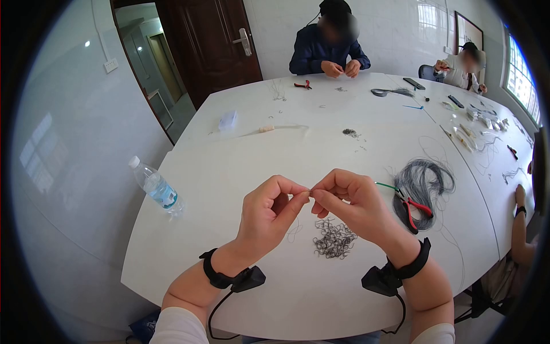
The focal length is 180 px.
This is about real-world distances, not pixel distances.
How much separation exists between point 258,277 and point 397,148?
50.7 centimetres

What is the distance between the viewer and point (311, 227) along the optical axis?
1.186 ft

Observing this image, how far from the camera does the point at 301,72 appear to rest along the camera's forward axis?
922 millimetres

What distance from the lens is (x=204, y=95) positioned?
1.59 meters

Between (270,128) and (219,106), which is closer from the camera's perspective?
(270,128)

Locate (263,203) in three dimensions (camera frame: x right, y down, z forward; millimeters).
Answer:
(-18, 37, 202)

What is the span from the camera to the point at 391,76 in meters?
0.82

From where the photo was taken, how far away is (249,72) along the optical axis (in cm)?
149.3

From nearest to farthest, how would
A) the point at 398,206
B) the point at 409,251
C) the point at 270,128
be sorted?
the point at 409,251, the point at 398,206, the point at 270,128

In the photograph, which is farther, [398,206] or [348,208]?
[398,206]

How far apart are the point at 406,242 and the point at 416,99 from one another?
0.85m

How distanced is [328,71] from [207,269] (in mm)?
943

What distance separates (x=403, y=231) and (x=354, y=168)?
0.924ft

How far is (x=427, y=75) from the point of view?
1054 millimetres

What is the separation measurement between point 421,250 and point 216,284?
30.4 centimetres

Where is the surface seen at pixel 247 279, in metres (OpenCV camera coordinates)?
(-0.052, 0.175, 0.243)

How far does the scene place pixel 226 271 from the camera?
0.22 meters

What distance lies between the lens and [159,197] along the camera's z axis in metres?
0.36

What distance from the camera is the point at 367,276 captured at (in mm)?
197

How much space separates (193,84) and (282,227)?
1851 mm

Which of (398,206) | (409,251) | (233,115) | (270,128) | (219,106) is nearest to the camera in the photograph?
(409,251)

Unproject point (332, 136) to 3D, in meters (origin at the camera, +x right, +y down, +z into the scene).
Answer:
(0.166, -0.111, 0.526)

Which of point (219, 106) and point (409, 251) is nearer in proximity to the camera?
point (409, 251)
